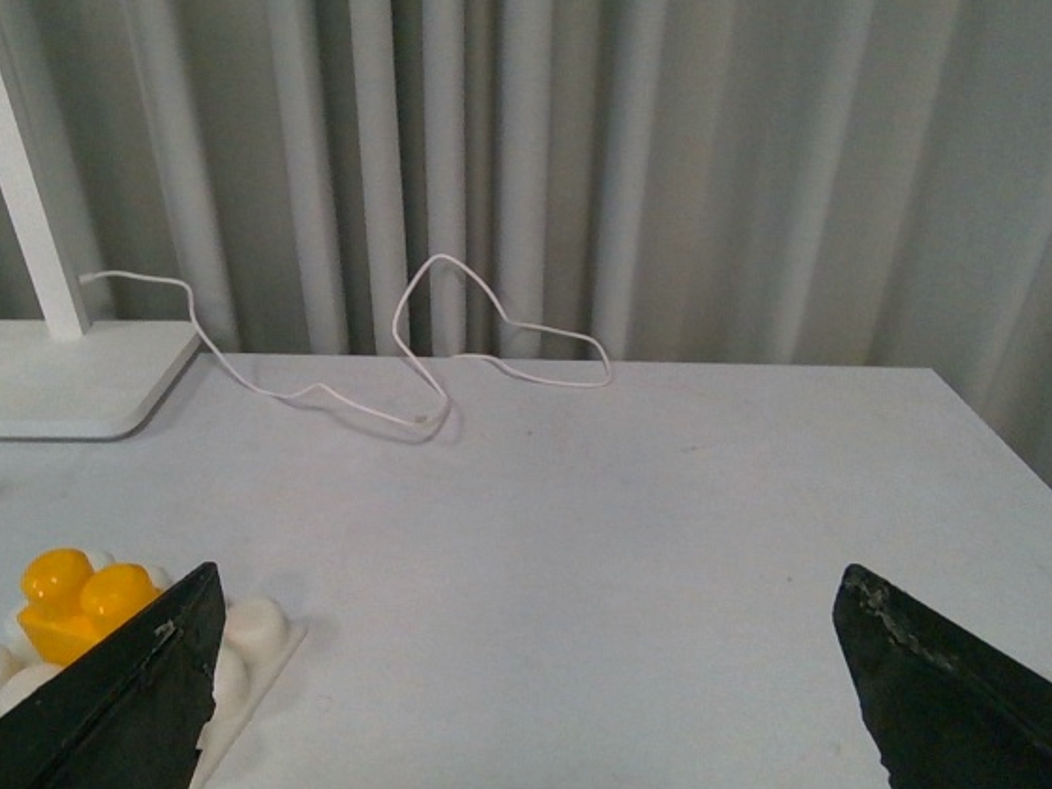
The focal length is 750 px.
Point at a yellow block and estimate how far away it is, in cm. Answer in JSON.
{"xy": [79, 603], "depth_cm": 28.9}
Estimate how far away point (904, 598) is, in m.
0.089
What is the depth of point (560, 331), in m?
0.602
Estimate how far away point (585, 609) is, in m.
0.364
